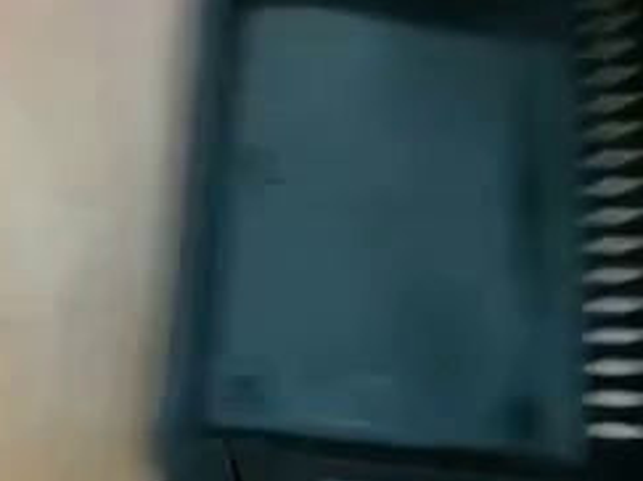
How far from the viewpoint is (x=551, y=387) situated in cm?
20.3

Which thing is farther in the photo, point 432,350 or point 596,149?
point 596,149

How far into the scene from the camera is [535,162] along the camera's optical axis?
8.70 inches

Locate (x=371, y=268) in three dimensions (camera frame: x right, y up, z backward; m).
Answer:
(0.010, -0.007, -0.201)

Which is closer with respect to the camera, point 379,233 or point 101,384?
point 101,384

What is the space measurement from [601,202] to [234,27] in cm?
9.5

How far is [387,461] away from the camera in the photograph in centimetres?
18.8

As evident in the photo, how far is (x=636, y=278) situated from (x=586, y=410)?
0.031 meters

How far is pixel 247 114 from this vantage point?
0.669ft

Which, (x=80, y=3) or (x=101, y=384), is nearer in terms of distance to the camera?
(x=101, y=384)

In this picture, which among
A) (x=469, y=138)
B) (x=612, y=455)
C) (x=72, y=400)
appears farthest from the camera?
(x=469, y=138)

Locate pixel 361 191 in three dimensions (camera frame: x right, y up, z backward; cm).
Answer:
(0.8, 1.1, -20.6)

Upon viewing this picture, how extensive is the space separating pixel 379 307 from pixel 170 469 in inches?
2.33

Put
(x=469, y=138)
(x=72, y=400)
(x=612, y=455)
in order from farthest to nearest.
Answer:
(x=469, y=138) > (x=612, y=455) > (x=72, y=400)

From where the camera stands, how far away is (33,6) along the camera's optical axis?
198mm

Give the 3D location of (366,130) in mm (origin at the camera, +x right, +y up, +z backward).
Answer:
(9, 25, -211)

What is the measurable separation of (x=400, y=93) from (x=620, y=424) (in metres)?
0.089

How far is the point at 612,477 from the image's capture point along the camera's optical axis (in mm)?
188

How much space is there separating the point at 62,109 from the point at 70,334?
53 mm

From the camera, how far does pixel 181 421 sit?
178 mm

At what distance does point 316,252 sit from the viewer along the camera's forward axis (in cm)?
19.8

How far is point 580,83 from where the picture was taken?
0.230 metres

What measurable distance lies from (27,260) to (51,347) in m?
0.020
